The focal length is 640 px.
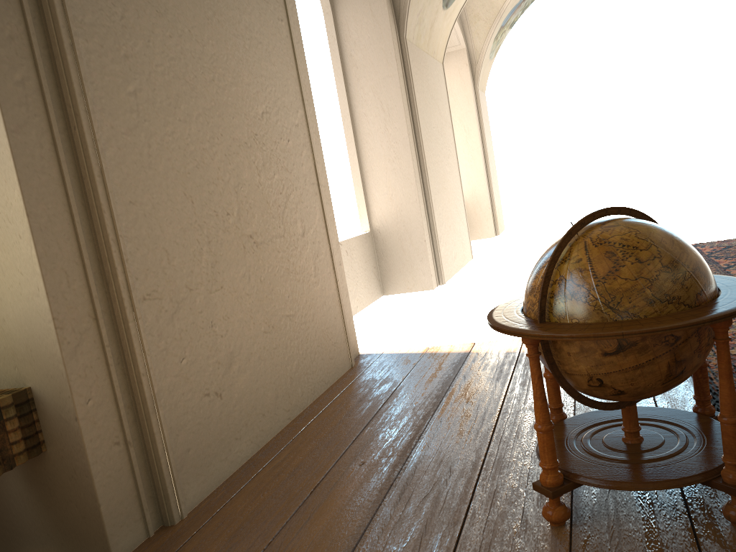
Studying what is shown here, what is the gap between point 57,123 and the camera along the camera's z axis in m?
3.41

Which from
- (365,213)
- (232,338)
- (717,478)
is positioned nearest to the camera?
(717,478)

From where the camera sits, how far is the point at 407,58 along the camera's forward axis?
34.7 feet

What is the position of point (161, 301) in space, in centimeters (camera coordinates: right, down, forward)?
(-126, 8, 390)

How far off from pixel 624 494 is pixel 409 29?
30.4 ft

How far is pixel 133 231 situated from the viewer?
373 cm

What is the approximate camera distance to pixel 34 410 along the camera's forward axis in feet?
11.0

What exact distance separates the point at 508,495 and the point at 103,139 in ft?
9.78

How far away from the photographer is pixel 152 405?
371cm

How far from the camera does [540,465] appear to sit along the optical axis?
9.95 feet

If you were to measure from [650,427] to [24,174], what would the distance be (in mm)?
3484

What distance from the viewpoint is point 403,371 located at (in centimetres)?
614

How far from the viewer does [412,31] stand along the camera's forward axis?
10.9m

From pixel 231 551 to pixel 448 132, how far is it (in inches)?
437

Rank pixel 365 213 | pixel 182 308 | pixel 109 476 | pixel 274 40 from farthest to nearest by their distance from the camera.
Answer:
pixel 365 213 → pixel 274 40 → pixel 182 308 → pixel 109 476

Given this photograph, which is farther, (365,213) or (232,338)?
(365,213)

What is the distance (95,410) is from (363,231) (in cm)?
774

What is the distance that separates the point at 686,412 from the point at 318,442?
2.47m

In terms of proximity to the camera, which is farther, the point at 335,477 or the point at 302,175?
the point at 302,175

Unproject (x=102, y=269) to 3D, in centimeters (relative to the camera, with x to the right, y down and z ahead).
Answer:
(-149, -11, 358)

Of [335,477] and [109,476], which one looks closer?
[109,476]

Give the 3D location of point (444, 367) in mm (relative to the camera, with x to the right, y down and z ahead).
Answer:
(725, 748, 6040)

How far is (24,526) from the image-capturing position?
11.7 ft
